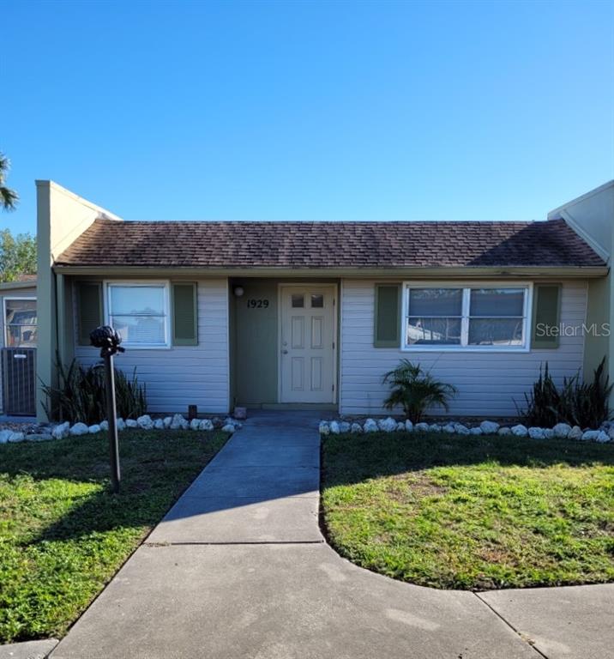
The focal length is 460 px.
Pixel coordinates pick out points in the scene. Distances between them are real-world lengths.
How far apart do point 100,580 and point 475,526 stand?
9.29 ft

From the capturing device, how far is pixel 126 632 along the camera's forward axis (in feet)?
8.23

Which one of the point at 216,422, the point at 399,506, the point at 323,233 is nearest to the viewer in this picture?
the point at 399,506

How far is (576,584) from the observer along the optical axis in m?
3.01

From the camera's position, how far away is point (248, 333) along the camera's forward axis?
891 centimetres

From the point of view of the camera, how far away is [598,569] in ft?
10.4

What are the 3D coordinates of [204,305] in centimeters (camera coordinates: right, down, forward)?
(-183, -44, 822)

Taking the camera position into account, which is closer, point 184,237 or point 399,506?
point 399,506

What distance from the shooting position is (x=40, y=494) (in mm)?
4375

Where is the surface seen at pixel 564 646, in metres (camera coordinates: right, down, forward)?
(1.36, 1.67, 2.43)

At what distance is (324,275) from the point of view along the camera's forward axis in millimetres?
7859

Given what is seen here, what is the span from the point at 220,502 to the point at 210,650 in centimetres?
199

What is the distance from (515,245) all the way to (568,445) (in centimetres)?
371

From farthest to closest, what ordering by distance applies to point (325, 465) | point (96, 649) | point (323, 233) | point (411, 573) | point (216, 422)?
point (323, 233), point (216, 422), point (325, 465), point (411, 573), point (96, 649)

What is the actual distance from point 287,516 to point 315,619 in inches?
55.3

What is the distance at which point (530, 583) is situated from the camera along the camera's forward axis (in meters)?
3.00

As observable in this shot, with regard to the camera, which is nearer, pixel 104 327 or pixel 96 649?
pixel 96 649

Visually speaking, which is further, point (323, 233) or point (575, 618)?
point (323, 233)

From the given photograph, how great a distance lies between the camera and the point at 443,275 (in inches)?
307

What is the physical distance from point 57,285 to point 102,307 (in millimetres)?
805

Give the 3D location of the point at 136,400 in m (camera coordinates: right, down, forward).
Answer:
(-2.89, 1.20, 7.82)

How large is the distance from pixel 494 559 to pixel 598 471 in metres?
2.77

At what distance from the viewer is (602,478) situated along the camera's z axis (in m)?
4.97
